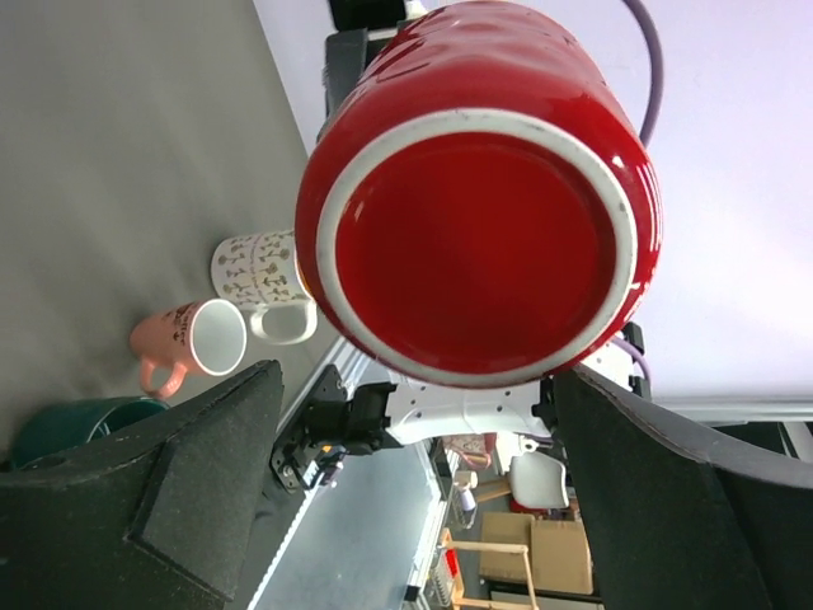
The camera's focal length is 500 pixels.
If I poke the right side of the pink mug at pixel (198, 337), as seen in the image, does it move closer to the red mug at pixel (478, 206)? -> no
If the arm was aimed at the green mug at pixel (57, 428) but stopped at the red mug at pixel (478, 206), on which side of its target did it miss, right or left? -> right
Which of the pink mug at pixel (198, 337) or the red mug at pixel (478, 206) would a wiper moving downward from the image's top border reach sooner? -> the red mug
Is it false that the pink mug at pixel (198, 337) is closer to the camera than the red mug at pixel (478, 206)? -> yes
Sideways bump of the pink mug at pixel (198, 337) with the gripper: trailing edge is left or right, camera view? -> right
